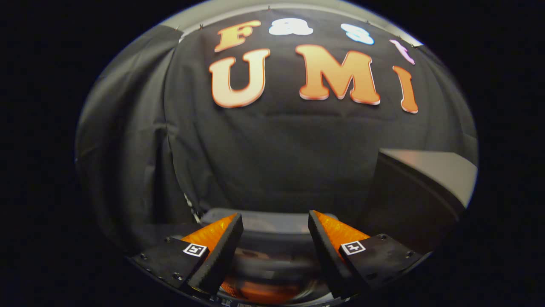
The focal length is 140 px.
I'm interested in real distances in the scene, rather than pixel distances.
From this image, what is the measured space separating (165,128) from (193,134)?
0.179 meters

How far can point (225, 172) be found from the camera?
2.357ft

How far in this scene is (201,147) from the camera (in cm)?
71.0

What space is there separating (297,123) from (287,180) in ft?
1.012

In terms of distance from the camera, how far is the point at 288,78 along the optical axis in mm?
499

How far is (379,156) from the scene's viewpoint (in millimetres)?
235

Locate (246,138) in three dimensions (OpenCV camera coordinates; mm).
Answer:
(-136, -107, 629)

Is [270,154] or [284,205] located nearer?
[270,154]

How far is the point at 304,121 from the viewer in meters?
0.554

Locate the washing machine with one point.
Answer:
[264,224]

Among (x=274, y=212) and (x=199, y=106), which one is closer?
(x=199, y=106)

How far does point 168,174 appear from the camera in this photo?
23.69 inches

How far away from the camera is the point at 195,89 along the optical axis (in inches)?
22.71

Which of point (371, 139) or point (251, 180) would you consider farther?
point (251, 180)

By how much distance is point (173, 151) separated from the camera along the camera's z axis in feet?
1.959

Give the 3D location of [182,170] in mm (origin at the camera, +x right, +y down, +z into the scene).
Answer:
(-519, 72, 654)

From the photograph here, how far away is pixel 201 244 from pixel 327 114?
1.963ft

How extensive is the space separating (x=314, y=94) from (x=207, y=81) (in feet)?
1.771
